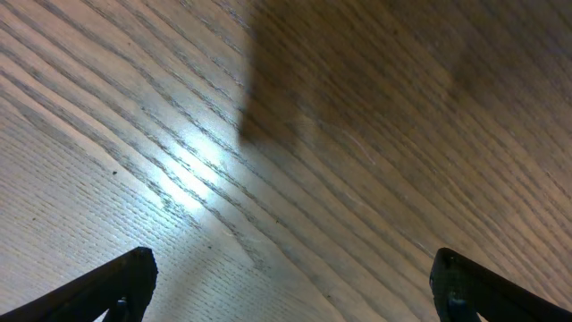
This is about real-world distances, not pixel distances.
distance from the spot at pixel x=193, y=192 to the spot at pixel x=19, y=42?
107 mm

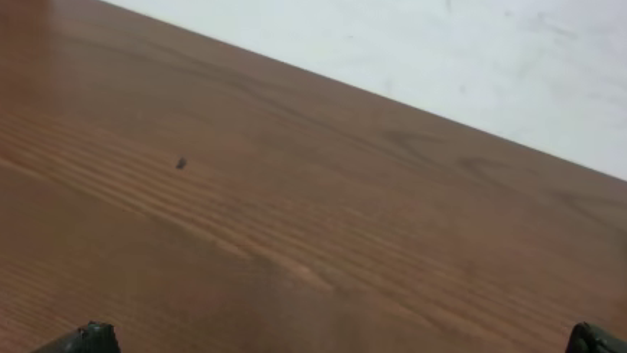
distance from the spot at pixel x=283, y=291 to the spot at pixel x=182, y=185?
130 mm

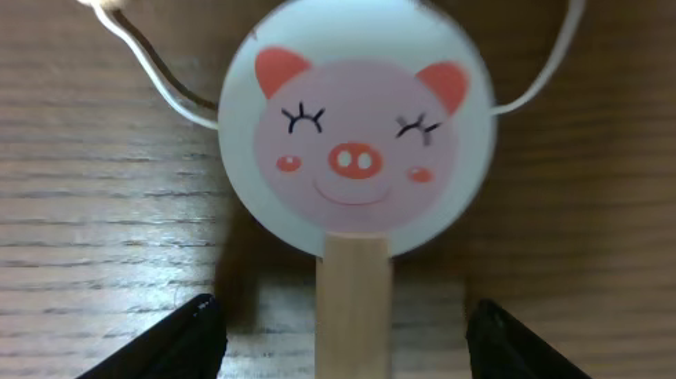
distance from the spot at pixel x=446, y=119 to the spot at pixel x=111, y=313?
83 mm

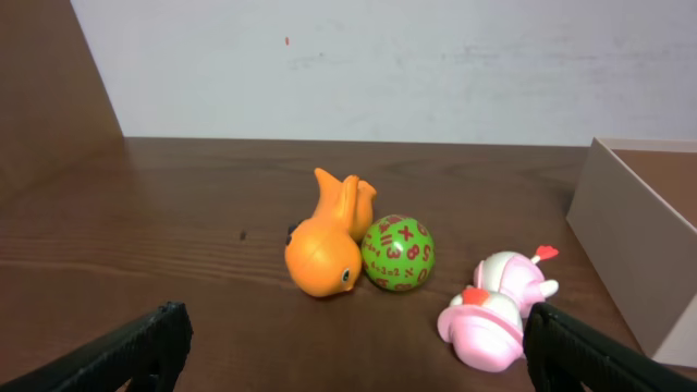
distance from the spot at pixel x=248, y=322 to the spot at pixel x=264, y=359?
41 mm

